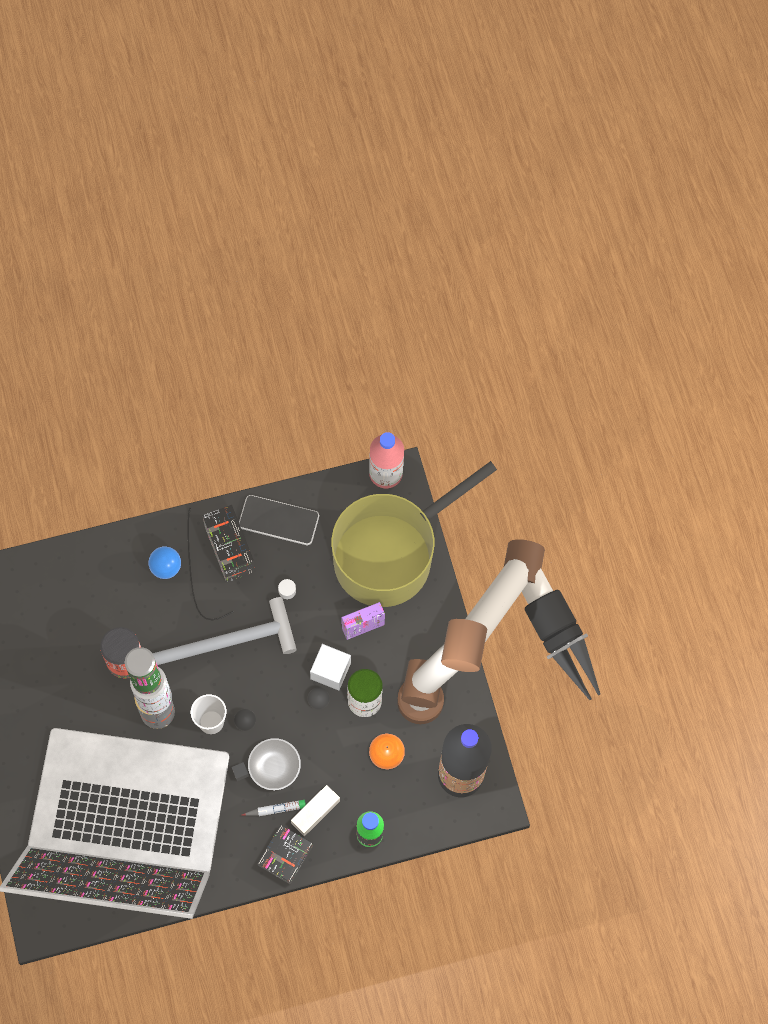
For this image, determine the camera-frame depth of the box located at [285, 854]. Around 3.71 m
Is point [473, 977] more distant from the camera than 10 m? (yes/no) No
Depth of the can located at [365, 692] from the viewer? Around 3.72 m
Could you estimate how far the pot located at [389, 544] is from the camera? Around 3.95 m
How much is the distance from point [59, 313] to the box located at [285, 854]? Around 1.85 m
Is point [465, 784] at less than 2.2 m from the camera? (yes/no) No
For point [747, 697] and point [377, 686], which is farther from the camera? Point [747, 697]
